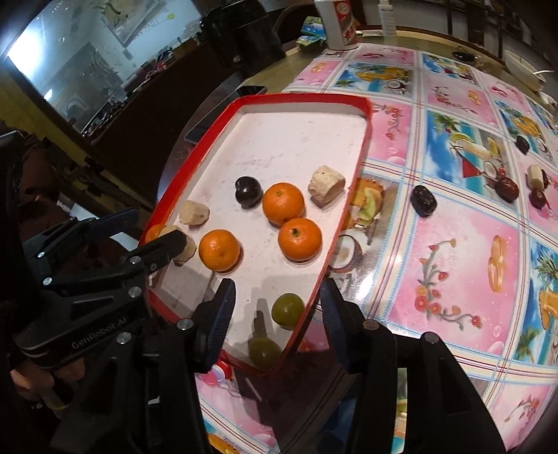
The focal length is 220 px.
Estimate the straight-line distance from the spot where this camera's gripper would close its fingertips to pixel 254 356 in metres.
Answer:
0.059

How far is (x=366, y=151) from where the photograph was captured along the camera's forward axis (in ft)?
0.673

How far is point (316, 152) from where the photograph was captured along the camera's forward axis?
0.221m

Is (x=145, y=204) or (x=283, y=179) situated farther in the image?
(x=145, y=204)

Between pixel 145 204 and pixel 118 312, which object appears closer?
pixel 118 312

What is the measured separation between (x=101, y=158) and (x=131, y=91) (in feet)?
1.432

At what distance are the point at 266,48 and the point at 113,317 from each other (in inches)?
24.75

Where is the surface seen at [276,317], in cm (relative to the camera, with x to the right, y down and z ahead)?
(0.0, 6.4, 14.7)

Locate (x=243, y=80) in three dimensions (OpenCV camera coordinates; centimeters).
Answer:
(-9.3, -41.5, 48.8)

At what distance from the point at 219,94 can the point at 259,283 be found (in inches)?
21.38

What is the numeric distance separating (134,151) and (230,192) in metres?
1.064

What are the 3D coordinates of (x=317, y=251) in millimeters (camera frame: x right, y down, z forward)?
(32, 17, 165)

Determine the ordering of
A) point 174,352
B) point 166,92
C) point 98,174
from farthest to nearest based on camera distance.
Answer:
point 166,92 → point 98,174 → point 174,352

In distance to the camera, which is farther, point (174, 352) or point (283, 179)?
point (283, 179)

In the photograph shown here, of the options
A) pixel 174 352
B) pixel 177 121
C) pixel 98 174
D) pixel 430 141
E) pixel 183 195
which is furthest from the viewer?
pixel 177 121

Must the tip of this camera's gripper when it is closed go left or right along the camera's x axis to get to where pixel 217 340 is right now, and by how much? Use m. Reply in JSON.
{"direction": "left", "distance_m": 0.026}

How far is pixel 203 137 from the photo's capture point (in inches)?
10.32

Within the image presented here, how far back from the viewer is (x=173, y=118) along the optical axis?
1.024 m

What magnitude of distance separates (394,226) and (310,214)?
7.6cm

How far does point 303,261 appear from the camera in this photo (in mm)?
175

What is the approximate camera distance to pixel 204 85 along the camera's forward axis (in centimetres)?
106.5

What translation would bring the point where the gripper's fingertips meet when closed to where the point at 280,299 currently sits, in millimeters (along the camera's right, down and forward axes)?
(2, 15, 24)

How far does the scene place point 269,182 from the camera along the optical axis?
0.222 m

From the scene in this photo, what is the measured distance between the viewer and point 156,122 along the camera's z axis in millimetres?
948

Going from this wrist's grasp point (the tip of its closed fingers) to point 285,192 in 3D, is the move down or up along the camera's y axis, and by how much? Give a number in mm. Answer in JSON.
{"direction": "up", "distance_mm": 67}

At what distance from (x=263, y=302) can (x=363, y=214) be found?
114 millimetres

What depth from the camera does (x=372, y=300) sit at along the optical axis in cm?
14.6
